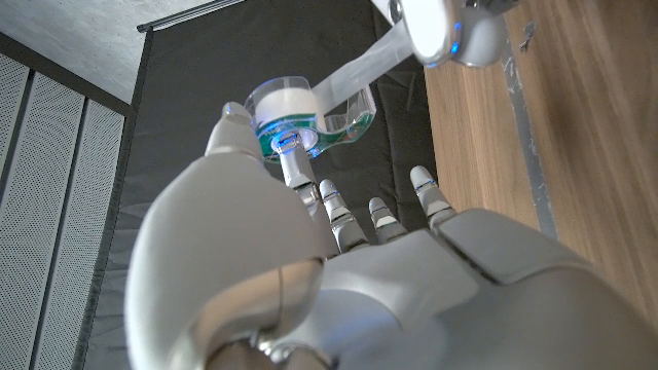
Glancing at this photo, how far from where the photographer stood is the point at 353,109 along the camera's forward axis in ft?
0.46

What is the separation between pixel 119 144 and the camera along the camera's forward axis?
1.22 meters

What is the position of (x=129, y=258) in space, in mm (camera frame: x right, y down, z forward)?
(-501, 159, 587)

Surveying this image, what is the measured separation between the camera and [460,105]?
348mm

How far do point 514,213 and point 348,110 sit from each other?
21.6 centimetres

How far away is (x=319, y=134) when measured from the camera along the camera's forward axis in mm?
134

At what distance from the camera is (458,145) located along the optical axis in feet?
1.19

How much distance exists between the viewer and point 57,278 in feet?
3.19

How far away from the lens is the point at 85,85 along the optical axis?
1.12 meters

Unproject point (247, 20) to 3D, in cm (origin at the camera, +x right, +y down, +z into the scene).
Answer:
(-24.6, -50.2, 73.1)

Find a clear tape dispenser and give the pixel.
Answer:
(293,114)

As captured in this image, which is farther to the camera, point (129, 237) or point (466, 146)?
point (129, 237)

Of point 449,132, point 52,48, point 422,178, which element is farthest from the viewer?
point 52,48

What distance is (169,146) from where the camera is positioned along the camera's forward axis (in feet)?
2.16

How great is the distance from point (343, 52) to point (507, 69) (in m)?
0.47

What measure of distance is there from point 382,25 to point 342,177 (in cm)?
41.1

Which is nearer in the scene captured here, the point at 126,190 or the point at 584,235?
the point at 584,235

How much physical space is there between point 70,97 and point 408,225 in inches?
61.20
